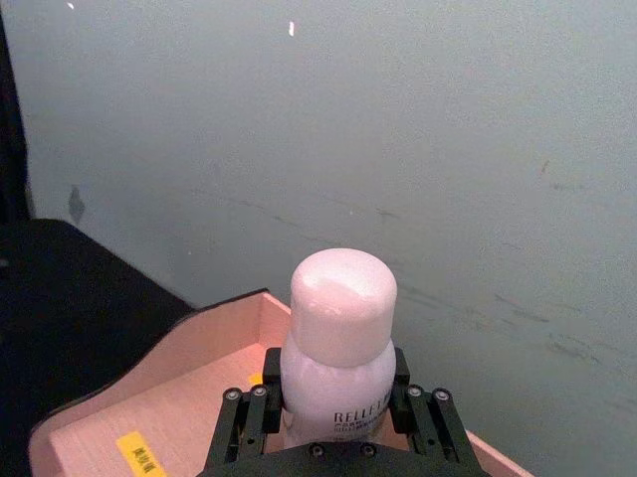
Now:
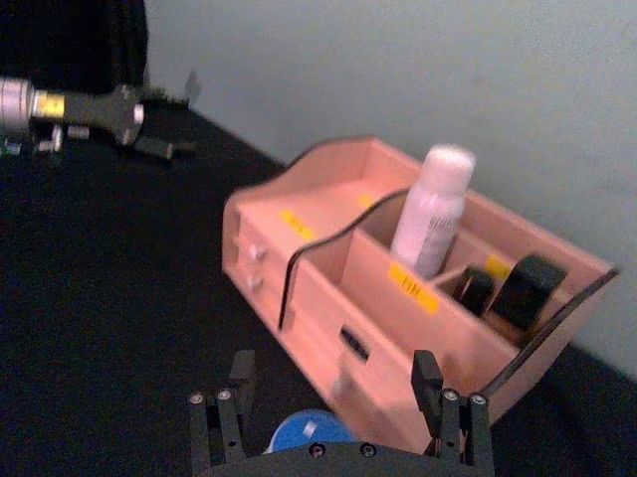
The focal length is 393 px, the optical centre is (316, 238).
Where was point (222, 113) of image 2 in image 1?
[109, 235]
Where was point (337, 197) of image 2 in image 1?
[220, 381]
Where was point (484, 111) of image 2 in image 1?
[397, 251]
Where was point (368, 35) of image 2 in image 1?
[256, 158]
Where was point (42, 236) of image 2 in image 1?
out of view
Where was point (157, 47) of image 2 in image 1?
[37, 160]
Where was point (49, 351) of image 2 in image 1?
out of view
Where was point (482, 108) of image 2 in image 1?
[394, 248]
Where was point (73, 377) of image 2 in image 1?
out of view
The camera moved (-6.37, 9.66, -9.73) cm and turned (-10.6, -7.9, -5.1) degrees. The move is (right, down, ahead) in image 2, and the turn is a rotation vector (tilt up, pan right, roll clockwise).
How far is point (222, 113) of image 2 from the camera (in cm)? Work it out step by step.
In image 1: (109, 235)
Lens distortion: small
Without the rotation = (109, 235) rotated by (10.6, 7.9, 5.1) degrees = (174, 148)
Shift in x = 174 - 222 = -48 px
Pixels from centre = 174 - 316 = -142 px
Depth = (focal length × move right - pixels from centre × move ahead) / shift = (393 × (-6.37) - (-142) × (-9.73)) / (-48) = (-2503.41 - 1381.66) / (-48) = -3885.07 / (-48) = 80.9 cm
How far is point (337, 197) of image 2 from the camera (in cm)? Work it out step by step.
In image 1: (220, 381)
Lens distortion: small
Without the rotation = (220, 381) rotated by (10.6, 7.9, 5.1) degrees = (271, 295)
Shift in y = 295 - 197 = 98 px
Pixels from centre = 295 - 238 = 57 px
Depth = (focal length × move down - pixels from centre × move ahead) / shift = (393 × 9.66 - 57 × (-9.73)) / 98 = (3796.38 - (-554.61)) / 98 = 4350.99 / 98 = 44.4 cm
